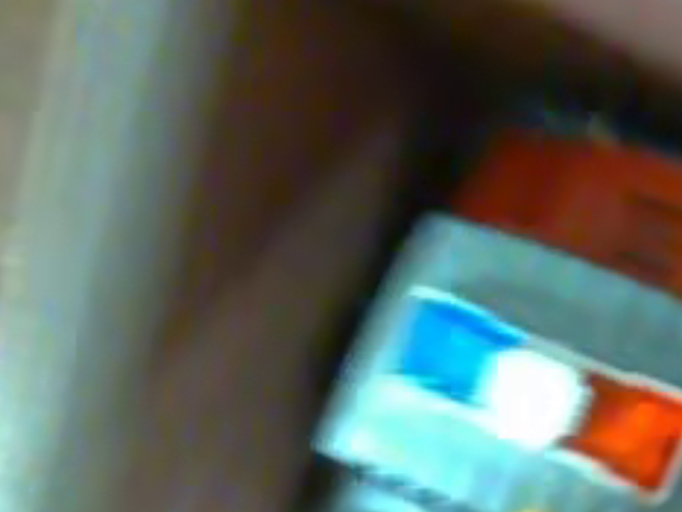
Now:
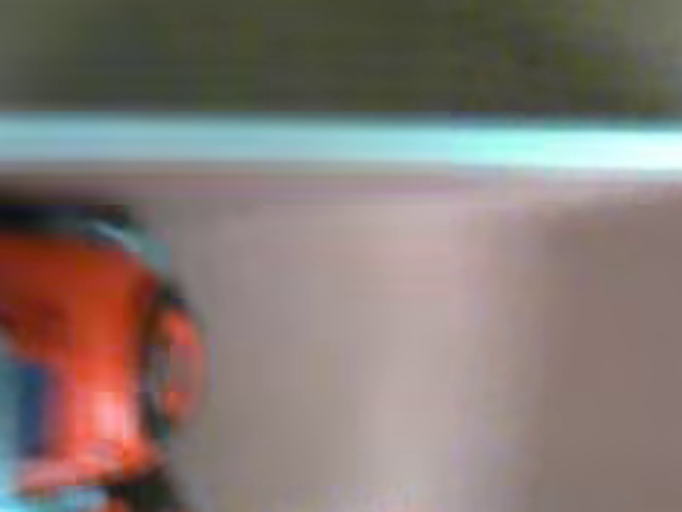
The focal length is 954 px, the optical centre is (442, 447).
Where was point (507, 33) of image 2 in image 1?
out of view
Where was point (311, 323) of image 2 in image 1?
out of view
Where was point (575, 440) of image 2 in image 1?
out of view
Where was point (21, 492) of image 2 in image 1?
out of view
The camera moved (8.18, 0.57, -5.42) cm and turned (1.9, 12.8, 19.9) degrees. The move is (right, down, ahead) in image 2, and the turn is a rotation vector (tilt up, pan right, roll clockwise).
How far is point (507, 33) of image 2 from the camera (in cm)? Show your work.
Same point in image 1: out of view, so can't triangulate
Estimated depth ~ 20.6 cm
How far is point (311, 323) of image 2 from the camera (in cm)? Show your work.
Same point in image 1: out of view, so can't triangulate
Estimated depth ~ 21.5 cm
